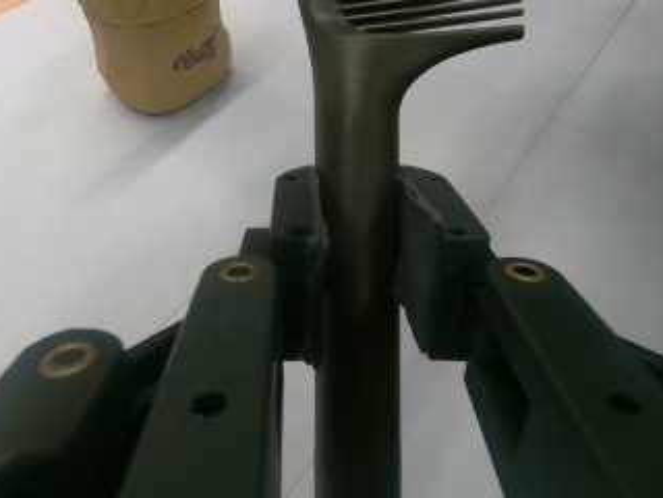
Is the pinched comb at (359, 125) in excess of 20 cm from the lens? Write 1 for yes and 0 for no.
0
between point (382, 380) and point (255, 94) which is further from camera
point (255, 94)
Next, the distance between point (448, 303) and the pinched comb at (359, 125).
4 cm
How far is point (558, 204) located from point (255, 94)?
20 cm
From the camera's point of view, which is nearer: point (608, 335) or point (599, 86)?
point (608, 335)
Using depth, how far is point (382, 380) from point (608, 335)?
5 cm
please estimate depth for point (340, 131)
10 cm
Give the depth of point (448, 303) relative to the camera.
9 cm
